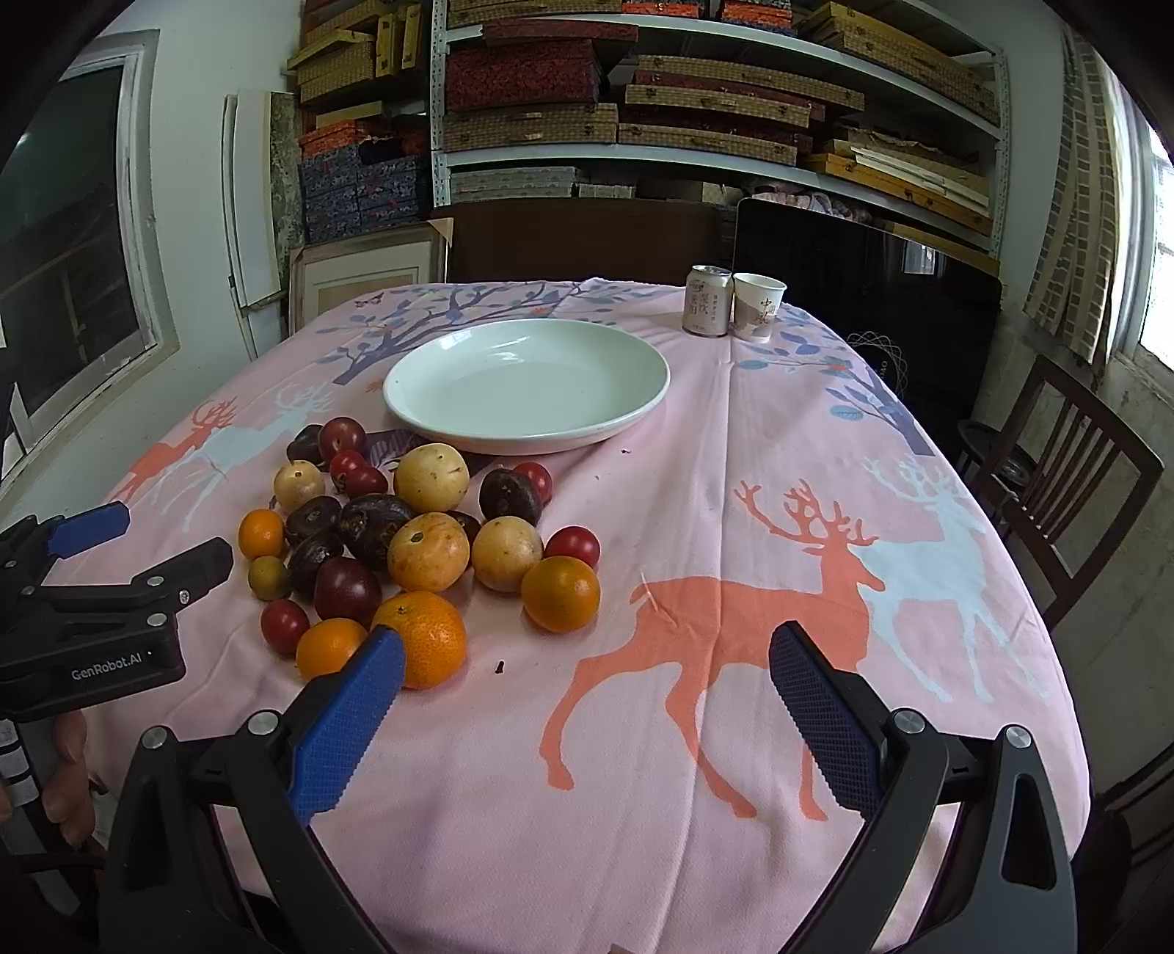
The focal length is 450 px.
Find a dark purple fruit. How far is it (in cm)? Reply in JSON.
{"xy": [507, 492], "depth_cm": 25.7}
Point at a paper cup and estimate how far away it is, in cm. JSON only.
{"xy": [756, 293], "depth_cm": 50.7}
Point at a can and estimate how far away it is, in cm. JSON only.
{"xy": [711, 286], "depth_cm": 52.2}
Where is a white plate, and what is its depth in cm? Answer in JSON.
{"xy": [527, 385], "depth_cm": 42.0}
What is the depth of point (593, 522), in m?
0.284
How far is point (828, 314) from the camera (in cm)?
110.9
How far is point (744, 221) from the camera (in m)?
1.022
